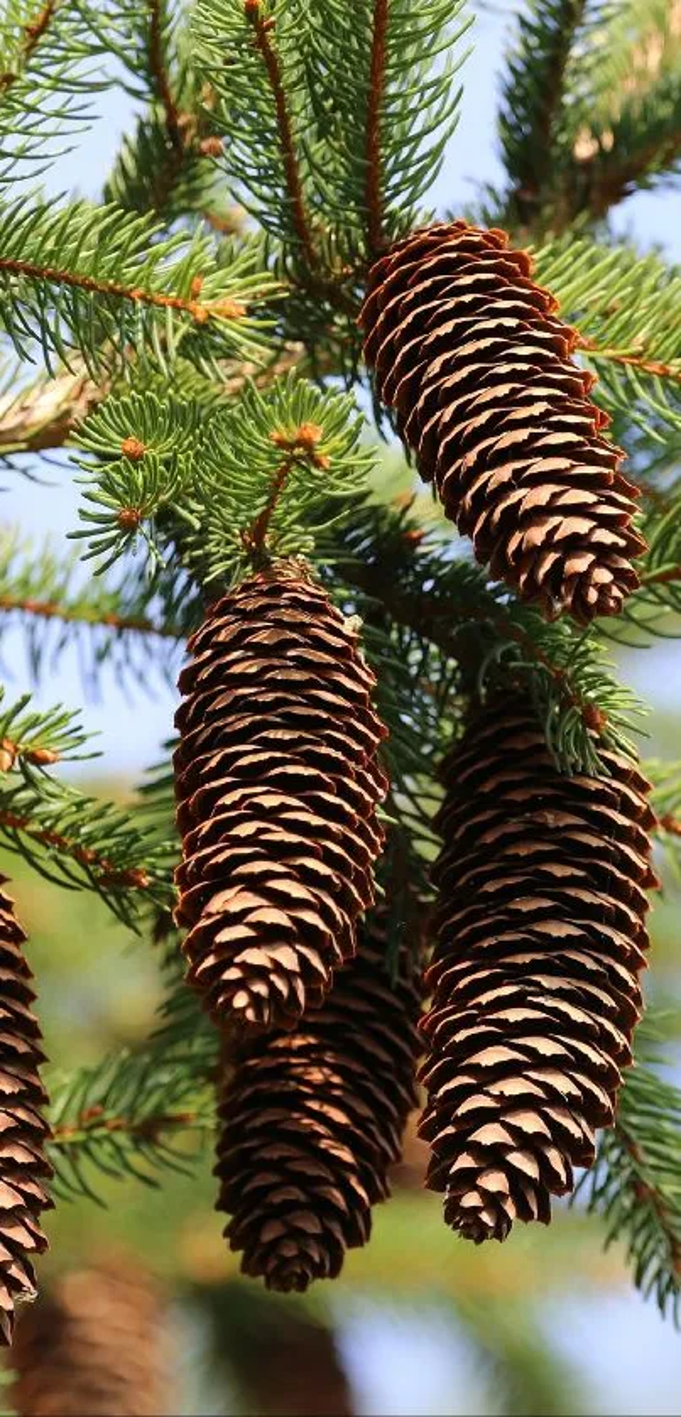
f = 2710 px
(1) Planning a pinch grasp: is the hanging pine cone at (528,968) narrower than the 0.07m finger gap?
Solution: Yes
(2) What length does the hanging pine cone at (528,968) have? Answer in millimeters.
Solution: 120mm
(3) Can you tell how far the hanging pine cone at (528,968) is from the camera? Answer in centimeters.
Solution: 60.9cm
